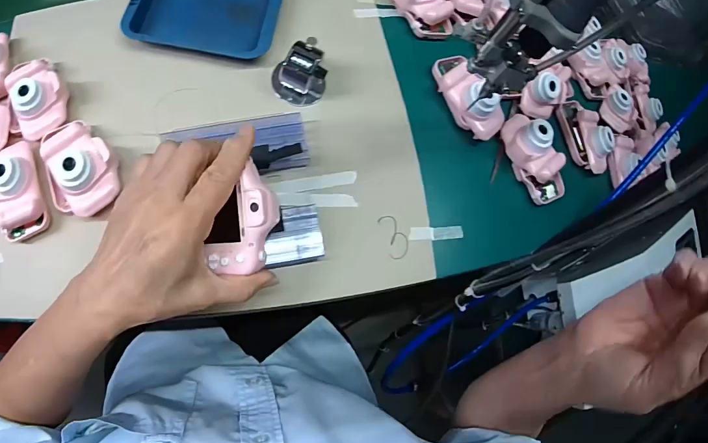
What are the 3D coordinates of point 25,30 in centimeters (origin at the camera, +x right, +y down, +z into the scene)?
(-36.6, -21.8, 30.3)

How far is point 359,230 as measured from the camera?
1.209 feet

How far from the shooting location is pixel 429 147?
0.404 metres

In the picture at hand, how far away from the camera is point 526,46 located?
0.234 meters

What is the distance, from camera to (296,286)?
345mm

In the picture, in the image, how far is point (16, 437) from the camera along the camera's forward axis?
7.15 inches

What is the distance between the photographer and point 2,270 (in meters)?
0.263

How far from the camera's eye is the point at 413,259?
14.85 inches

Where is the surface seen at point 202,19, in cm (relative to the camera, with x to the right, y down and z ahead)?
(-15.0, -21.0, 35.5)

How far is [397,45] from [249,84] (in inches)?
6.92

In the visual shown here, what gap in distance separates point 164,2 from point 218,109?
14.7cm

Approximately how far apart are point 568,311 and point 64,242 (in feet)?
2.143

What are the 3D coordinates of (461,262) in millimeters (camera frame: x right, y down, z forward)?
(109, 42, 392)

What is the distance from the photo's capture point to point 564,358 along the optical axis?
22.3 cm

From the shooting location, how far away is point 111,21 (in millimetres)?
342
